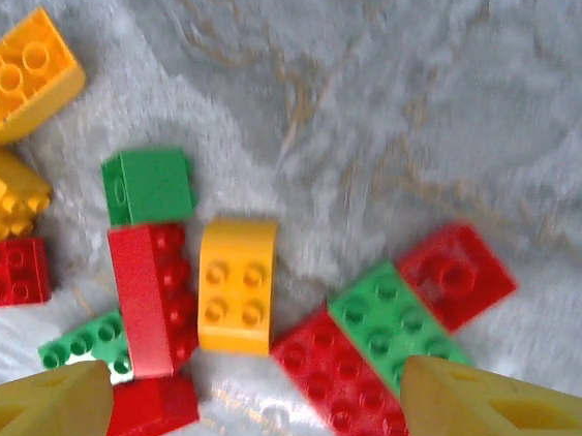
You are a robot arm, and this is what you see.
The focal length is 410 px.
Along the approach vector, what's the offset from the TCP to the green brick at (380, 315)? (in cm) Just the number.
6.2
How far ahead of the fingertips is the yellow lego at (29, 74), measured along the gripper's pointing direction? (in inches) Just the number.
5.0
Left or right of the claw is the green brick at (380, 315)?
right
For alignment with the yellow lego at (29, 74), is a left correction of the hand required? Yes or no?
yes
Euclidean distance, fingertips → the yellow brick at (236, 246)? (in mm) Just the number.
85
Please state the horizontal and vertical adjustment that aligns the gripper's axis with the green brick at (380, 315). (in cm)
5.1 right, then 3.0 down
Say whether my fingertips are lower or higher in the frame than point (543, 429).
higher
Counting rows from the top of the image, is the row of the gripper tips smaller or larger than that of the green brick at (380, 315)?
larger
